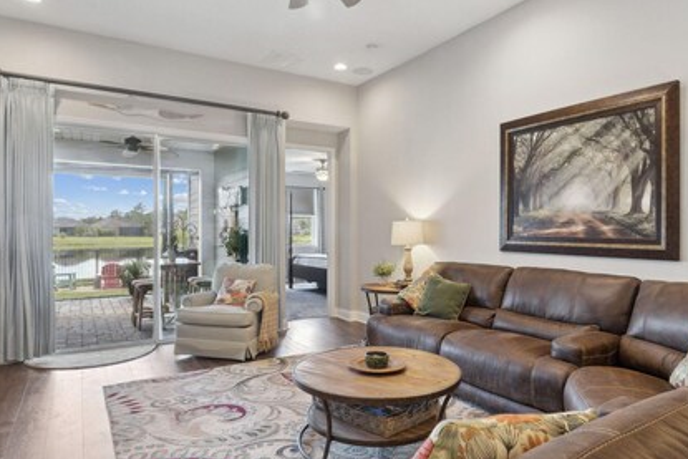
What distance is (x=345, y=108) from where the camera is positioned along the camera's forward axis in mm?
6605

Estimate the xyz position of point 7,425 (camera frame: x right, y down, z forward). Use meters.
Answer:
(-2.19, 1.28, 3.11)

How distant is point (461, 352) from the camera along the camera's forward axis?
3.29 metres

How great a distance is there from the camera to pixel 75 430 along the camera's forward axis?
305cm

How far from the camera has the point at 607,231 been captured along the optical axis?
11.5ft

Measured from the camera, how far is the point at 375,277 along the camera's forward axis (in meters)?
6.25

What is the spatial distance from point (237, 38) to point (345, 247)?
3.03 meters

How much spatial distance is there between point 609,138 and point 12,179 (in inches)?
210

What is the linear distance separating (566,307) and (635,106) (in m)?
1.55

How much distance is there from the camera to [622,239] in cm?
340

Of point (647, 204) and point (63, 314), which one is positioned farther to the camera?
point (63, 314)

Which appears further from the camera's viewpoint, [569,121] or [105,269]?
[105,269]

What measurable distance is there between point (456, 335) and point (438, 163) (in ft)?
7.76

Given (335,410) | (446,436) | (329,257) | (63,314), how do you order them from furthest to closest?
(329,257), (63,314), (335,410), (446,436)

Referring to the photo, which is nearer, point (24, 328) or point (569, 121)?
point (569, 121)

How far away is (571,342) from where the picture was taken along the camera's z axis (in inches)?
110

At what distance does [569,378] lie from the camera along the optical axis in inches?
102

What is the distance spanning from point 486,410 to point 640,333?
3.68ft

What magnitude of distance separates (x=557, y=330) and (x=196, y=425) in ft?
8.51

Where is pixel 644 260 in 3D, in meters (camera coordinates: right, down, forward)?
(2.20, 0.23, 3.30)

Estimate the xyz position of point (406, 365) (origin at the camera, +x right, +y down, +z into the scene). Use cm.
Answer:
(38, 81, 273)

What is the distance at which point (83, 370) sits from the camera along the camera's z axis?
169 inches

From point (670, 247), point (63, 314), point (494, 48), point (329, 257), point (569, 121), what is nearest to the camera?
point (670, 247)
